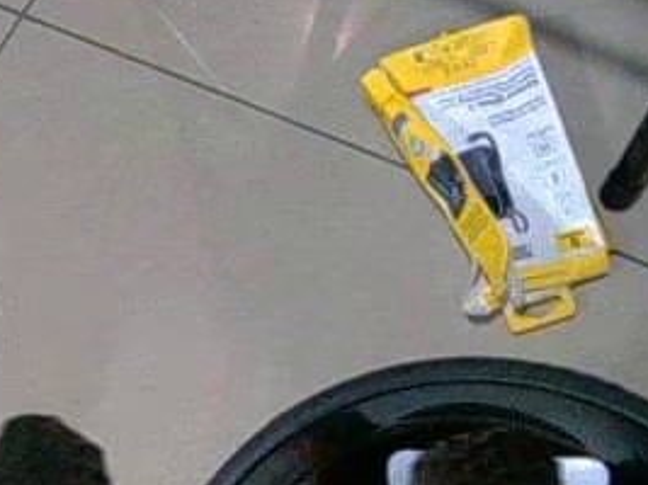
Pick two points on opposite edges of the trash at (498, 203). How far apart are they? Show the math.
Actual size ≈ 20.5 cm
Opposite edges: (438, 36), (543, 326)
Size in pixels = sqrt((543 - 438)^2 + (326 - 36)^2) = 308 px
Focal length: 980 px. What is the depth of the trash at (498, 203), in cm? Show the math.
Distance = focal length * actual size / size in pixels = 980 * 20.5 / 308 = 65.2 cm
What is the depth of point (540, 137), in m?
0.623
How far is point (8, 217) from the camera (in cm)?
71.8
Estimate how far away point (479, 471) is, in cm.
8.8
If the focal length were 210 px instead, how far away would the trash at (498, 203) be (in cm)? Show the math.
Distance = focal length * actual size / size in pixels = 210 * 20.5 / 308 = 14.0 cm
